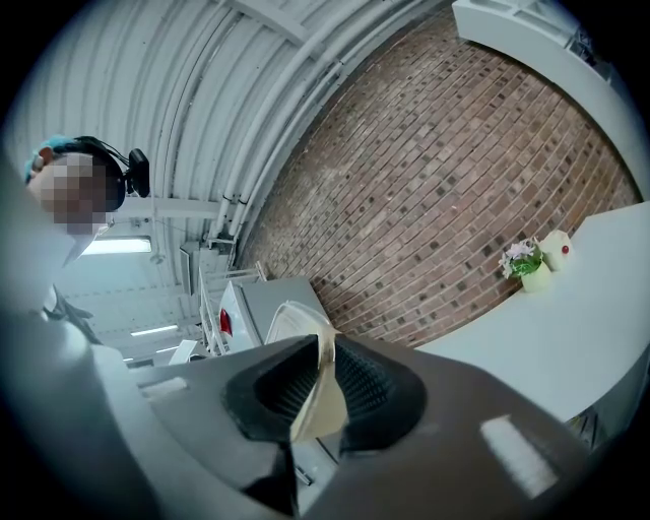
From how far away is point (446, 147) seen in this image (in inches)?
20.58

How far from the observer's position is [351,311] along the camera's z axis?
941mm

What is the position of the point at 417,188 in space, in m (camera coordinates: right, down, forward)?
(0.457, -0.353, 0.647)

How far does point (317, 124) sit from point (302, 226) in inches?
34.94

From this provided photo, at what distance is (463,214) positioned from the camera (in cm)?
52.6

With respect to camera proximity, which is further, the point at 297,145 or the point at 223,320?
the point at 297,145

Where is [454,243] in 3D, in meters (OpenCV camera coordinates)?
(0.580, -0.076, 0.565)

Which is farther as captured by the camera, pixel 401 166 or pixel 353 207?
pixel 353 207

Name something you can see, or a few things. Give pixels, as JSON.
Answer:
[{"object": "thin cream wall", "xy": [320, 391]}]

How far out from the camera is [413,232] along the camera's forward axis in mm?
682

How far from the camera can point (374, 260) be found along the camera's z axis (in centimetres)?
82.9

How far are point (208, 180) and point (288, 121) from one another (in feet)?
3.530

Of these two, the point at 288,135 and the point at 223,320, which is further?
the point at 288,135

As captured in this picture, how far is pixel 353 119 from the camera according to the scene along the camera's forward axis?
81.7 centimetres

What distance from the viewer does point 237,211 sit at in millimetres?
1442

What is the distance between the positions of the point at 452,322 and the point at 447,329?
0.143 feet

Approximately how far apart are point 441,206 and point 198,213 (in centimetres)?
212.7

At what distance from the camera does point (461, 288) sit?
0.550 metres
